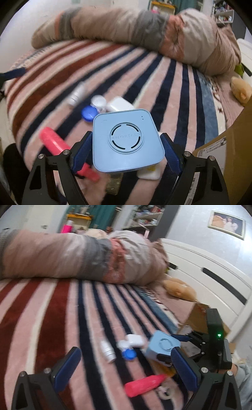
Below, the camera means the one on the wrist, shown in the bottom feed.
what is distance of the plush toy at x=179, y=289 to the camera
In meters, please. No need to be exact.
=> 0.61 meters
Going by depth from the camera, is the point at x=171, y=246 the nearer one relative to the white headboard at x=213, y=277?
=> No
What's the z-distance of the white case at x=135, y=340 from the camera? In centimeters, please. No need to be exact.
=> 29 centimeters
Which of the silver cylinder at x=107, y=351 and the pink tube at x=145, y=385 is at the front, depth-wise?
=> The pink tube
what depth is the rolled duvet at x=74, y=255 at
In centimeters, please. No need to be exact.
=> 41 centimeters
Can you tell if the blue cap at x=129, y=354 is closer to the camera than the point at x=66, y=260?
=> Yes
